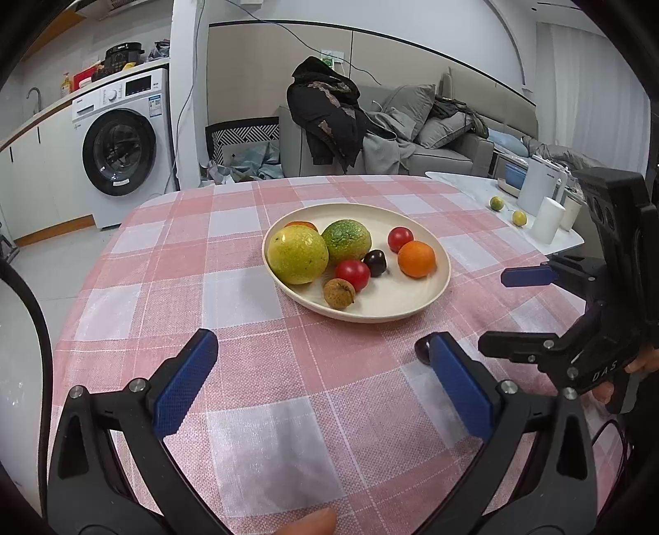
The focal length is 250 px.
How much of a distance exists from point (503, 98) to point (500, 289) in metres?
3.607

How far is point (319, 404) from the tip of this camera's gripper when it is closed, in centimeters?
9.7

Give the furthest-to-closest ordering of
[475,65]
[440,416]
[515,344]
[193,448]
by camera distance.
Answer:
1. [475,65]
2. [440,416]
3. [193,448]
4. [515,344]

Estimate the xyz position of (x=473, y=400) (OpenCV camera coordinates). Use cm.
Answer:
(5.1, 4.8, 6.4)

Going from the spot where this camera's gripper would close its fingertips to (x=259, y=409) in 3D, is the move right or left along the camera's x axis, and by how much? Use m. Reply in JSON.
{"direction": "left", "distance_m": 0.050}

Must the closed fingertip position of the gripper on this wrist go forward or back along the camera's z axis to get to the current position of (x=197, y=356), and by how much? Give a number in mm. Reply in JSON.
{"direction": "back", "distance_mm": 43}

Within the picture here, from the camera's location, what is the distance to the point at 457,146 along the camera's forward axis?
1.814 m

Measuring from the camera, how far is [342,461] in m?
0.139

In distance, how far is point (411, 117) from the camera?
5.567 feet

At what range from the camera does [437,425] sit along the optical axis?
15.9 cm

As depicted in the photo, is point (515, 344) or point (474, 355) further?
point (474, 355)

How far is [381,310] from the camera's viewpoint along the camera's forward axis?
263 mm

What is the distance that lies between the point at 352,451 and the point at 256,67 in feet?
7.985

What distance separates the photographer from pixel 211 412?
0.530 ft

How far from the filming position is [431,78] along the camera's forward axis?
2.080m

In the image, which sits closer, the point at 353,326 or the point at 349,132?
the point at 353,326

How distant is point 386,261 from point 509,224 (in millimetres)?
768

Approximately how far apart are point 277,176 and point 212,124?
2.667 ft

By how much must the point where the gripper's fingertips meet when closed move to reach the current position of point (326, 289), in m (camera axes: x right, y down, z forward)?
(0.004, -0.003, 0.123)

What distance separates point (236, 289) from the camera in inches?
11.05

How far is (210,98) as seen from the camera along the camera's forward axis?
1706 millimetres

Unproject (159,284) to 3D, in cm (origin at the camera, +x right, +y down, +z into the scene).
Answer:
(-20.8, 3.4, 27.2)

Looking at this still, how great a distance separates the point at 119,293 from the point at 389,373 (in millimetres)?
333

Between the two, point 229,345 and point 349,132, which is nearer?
point 229,345

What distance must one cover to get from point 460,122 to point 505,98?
1.837 m

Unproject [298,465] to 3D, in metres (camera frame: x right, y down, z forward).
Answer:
(-0.018, 0.150, 0.135)

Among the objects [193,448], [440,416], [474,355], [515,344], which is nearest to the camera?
[515,344]
